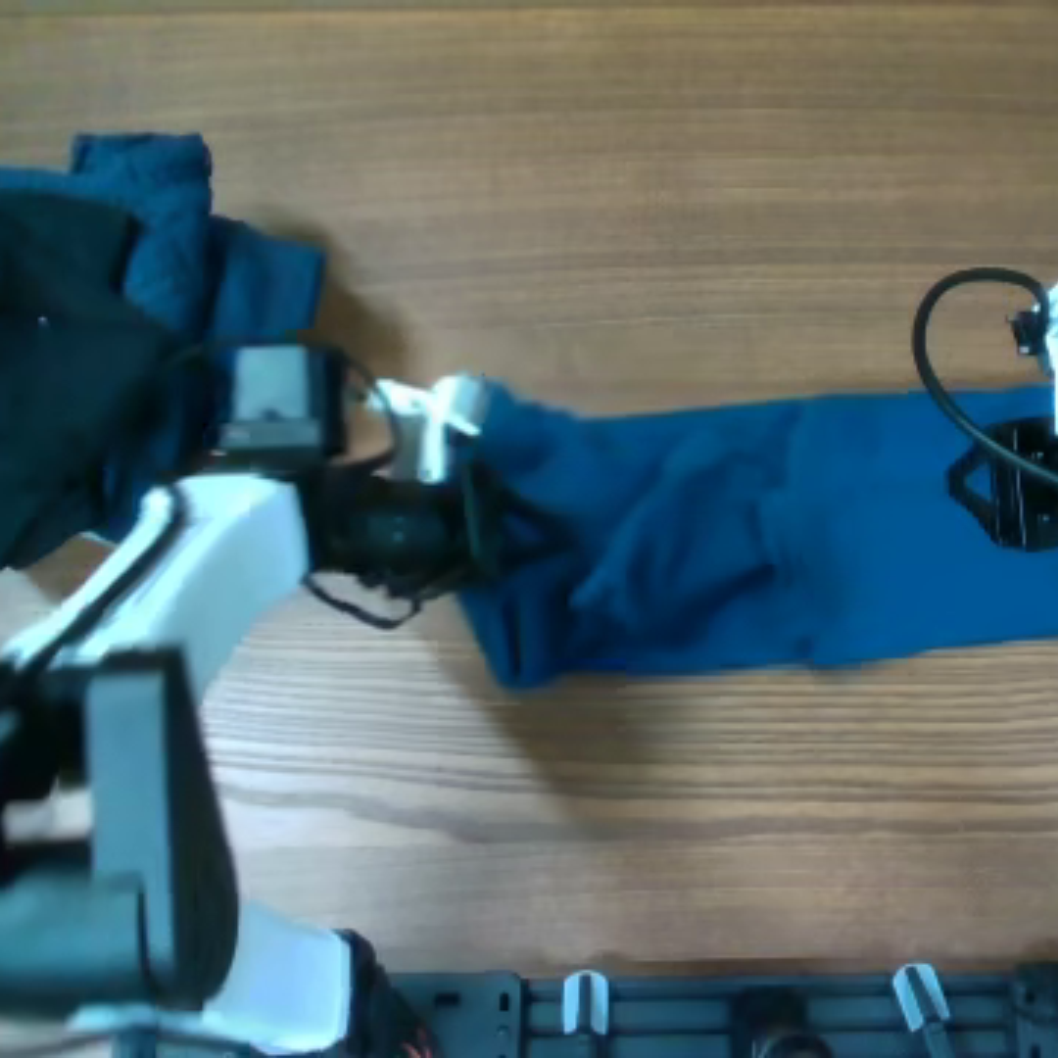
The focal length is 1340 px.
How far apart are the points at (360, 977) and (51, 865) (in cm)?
27.4
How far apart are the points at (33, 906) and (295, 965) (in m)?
0.200
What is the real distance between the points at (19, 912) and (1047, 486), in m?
0.482
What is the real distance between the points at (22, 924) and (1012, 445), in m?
0.473
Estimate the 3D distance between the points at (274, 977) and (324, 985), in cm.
6.2
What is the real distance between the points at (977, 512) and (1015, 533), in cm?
6.4
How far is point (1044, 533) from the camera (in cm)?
67.5
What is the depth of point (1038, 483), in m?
0.672
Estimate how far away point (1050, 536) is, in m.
0.676
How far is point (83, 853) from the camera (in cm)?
45.8
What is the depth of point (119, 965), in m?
0.447
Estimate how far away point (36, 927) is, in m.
0.445
